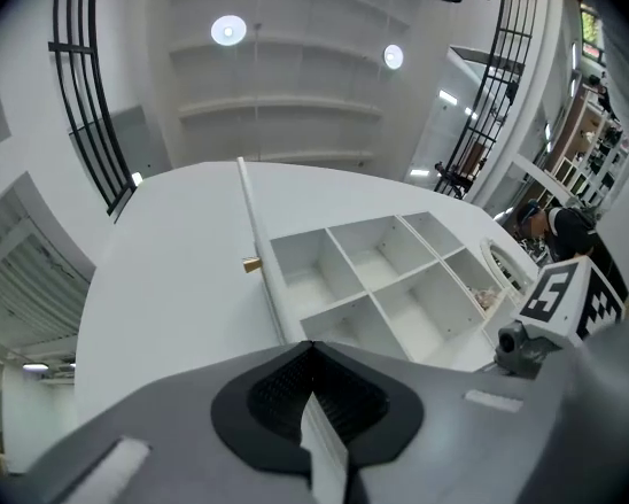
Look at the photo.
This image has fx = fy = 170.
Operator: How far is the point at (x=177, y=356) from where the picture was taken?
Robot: About 46.4 centimetres.
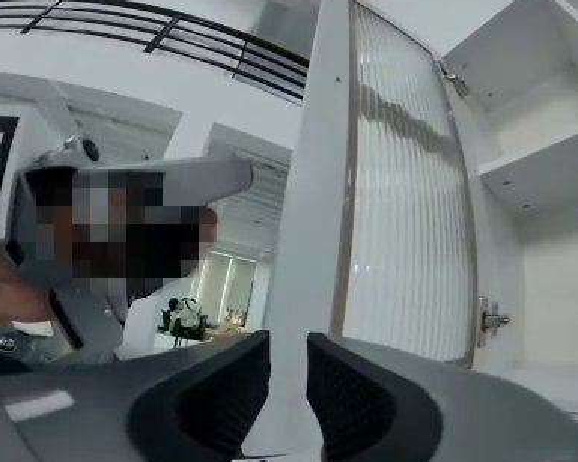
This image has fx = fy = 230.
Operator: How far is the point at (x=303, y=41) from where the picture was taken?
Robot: About 308.9 centimetres.
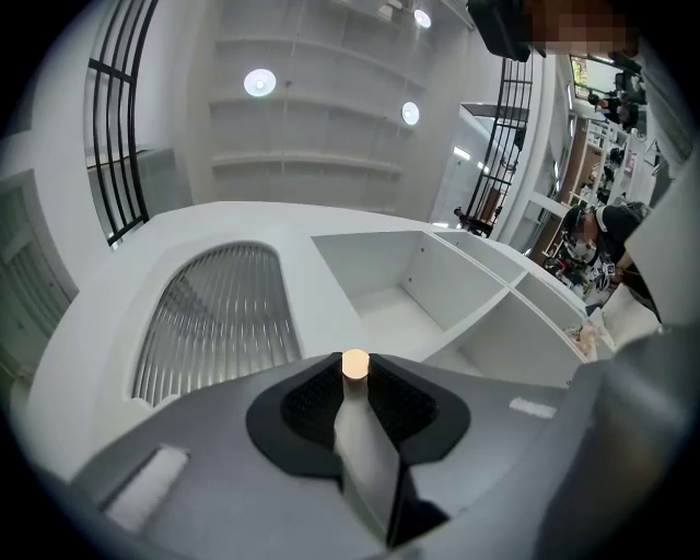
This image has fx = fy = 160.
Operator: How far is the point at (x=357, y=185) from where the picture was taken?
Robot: About 394.2 centimetres.
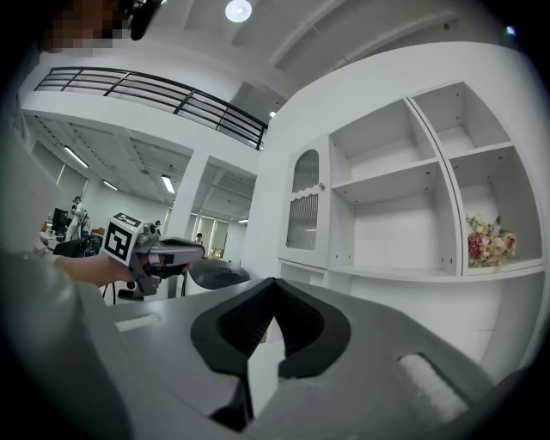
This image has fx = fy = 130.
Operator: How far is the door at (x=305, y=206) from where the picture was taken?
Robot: About 59.2 centimetres.
